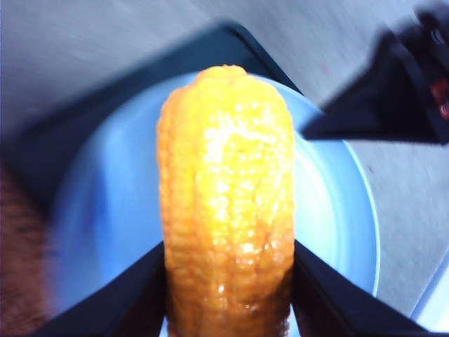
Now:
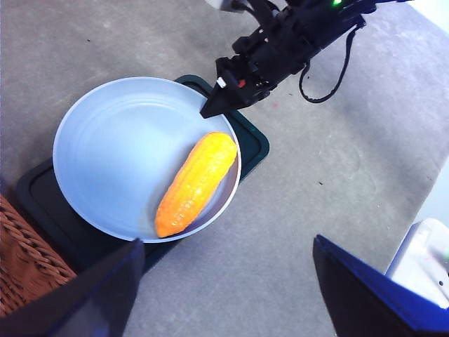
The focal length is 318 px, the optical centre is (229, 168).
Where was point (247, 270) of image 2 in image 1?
hidden
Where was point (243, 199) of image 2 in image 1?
hidden
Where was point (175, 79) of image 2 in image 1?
[215, 25]
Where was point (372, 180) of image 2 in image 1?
[426, 171]
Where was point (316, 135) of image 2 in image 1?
hidden
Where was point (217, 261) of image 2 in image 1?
hidden
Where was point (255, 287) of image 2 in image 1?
hidden
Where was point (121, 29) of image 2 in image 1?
out of view
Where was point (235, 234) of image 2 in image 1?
hidden
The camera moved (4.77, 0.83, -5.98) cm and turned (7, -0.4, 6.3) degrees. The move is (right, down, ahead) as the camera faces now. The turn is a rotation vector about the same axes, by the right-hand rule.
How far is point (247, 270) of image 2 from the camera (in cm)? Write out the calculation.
Same point in image 1: hidden, so can't triangulate
Depth by eye ≈ 35.7 cm
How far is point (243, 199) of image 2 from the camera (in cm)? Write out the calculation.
Same point in image 1: hidden, so can't triangulate
Depth by eye ≈ 39.6 cm
